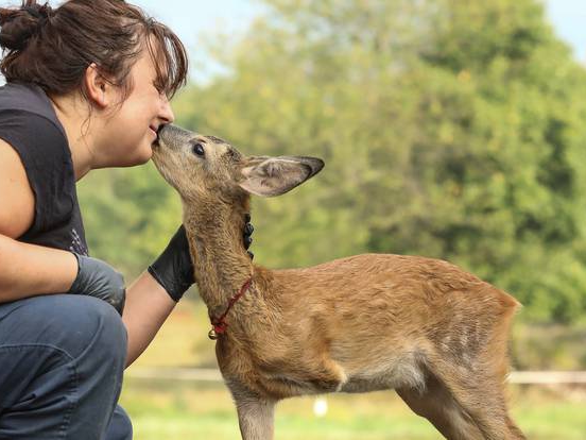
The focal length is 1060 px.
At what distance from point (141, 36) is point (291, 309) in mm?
1434

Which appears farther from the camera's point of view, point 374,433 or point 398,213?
point 398,213

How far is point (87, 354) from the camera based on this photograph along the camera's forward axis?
3375 mm

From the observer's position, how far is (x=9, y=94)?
3.53 metres

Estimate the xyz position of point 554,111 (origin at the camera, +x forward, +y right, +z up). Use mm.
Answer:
(31208, 7694, 3199)

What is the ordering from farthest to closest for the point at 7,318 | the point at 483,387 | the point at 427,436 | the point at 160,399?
the point at 160,399 > the point at 427,436 > the point at 483,387 > the point at 7,318

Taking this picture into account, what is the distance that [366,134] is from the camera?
30.8 meters

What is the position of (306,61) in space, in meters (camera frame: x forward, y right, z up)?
(33.00, 0.41, 4.92)

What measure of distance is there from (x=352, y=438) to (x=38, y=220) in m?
8.74

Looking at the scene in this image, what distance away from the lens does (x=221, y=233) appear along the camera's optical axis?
4.79 meters

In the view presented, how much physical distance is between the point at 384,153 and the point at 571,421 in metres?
16.4

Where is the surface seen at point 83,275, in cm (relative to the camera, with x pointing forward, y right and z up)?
(347, -68, -18)

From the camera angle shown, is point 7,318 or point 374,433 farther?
point 374,433

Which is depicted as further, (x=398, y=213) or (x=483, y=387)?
(x=398, y=213)

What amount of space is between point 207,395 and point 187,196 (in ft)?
69.8

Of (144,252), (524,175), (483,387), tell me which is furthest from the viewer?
(144,252)

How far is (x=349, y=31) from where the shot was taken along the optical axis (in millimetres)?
33166

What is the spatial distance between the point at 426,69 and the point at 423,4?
8.75 ft

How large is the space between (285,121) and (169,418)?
15.8 m

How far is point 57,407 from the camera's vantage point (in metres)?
3.36

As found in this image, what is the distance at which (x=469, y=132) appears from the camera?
101ft

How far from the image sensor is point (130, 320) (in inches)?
172

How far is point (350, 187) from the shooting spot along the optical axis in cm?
3011
